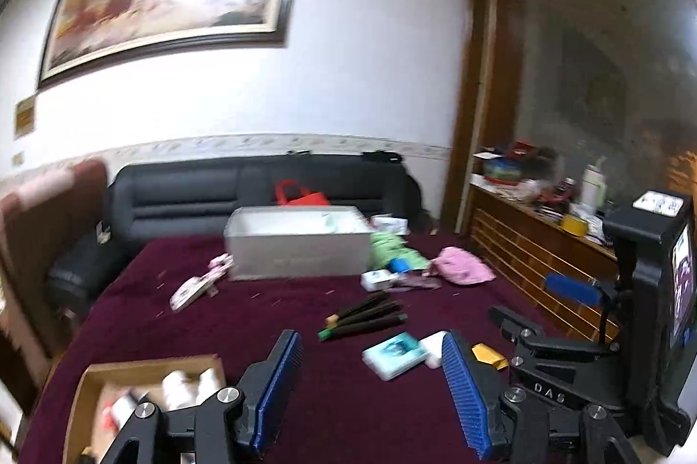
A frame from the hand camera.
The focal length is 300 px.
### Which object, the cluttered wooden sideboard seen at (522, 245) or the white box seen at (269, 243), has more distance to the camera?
cluttered wooden sideboard

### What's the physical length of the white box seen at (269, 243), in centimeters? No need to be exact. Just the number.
27

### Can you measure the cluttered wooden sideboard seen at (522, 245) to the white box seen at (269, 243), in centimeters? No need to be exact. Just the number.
101

